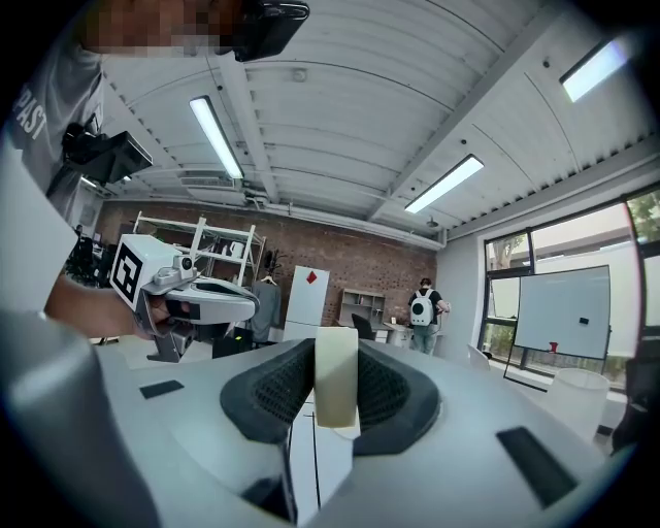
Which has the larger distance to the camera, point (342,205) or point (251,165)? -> Point (342,205)
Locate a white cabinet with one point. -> (308,299)
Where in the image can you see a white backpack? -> (421,306)
